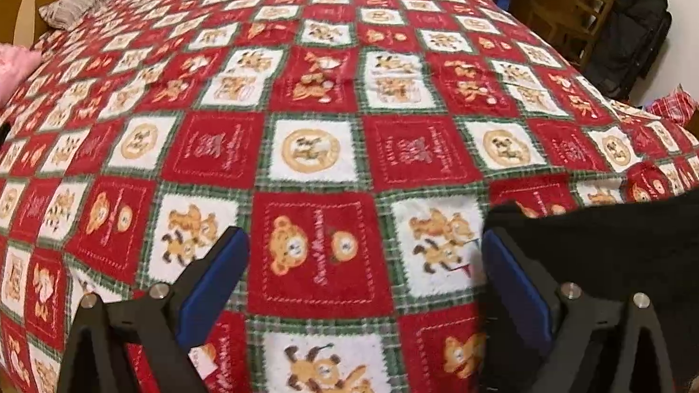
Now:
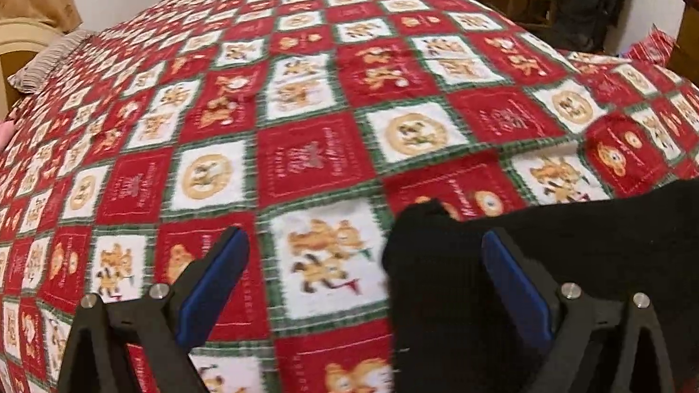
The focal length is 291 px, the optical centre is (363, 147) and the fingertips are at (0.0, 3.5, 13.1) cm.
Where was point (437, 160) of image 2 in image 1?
[527, 174]
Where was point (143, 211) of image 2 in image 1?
[231, 175]
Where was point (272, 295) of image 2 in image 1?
[396, 274]
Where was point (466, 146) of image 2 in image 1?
[547, 167]
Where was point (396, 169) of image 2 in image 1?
[498, 175]
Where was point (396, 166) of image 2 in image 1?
[498, 173]
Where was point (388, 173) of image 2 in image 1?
[492, 177]
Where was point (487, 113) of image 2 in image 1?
[557, 142]
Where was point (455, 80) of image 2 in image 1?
[532, 108]
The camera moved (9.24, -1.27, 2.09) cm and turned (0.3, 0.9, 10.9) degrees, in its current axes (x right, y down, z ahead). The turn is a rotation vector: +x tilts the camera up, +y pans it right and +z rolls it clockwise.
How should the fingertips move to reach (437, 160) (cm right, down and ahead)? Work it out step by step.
In image 1: (527, 174)
Lens distortion: too large to triangulate
Depth by eye ~ 21.8 cm
Right of the camera ~ 5.7 cm
Down from the camera ~ 1.0 cm
From the fingertips = (right, down, depth) - fingertips = (5.7, 1.0, 21.8) - (0.0, 3.5, 13.1) = (5.7, -2.5, 8.7) cm
Between the fingers? no
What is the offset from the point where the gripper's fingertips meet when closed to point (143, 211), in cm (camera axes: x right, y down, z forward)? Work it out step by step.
In image 1: (231, 175)
Lens distortion: too large to triangulate
Depth by eye ~ 20.7 cm
Right of the camera ~ -20.3 cm
Down from the camera ~ 5.9 cm
From the fingertips = (right, down, depth) - fingertips = (-20.3, 5.9, 20.7) - (0.0, 3.5, 13.1) = (-20.3, 2.4, 7.6) cm
Between the fingers? no
